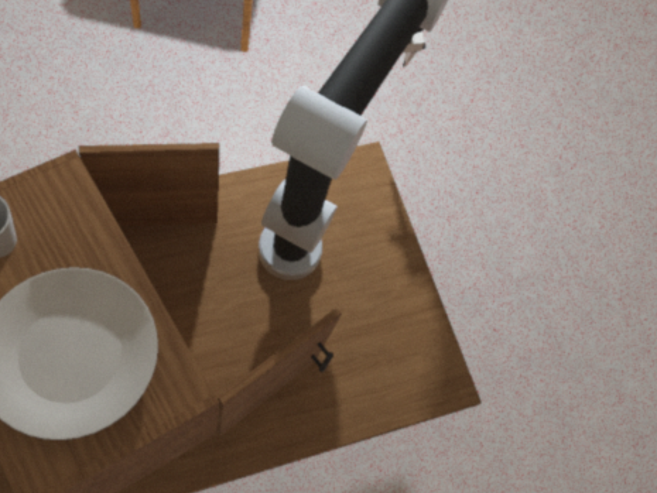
Range to the plate at (65,353)?
A: 202 cm
B: 105 cm

B

Who is nearer to the camera, point (277,204) or point (208,86)?
A: point (277,204)
B: point (208,86)

A

Can you tell how far point (564,432) is from the camera?
A: 831 cm
B: 422 cm
C: 215 cm

C

Quick one: depth of point (190,156)?
A: 124 cm
B: 67 cm

A

What distance is there between point (277,204) and the plate at (65,353)?
A: 88 cm
B: 172 cm
C: 45 cm

C

How far is point (233,160) from where the picture was taken?
A: 126 cm
B: 234 cm

B

what depth is point (202,428) at
A: 1166 cm
B: 119 cm
C: 254 cm
D: 545 cm

B

How far does the camera sit from point (158,52)?
A: 246 cm
B: 474 cm

A

